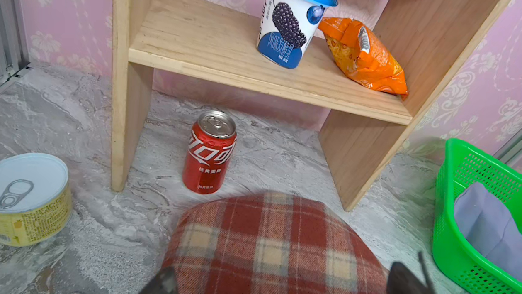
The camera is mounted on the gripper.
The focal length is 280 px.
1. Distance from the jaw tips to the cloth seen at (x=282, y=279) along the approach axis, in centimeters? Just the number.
15.3
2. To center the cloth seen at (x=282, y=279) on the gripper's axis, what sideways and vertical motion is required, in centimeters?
left: 0.1, down: 22.1
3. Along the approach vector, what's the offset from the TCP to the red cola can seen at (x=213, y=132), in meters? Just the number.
0.274
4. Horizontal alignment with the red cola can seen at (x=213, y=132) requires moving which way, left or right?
left
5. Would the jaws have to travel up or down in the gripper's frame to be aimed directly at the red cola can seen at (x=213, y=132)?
down
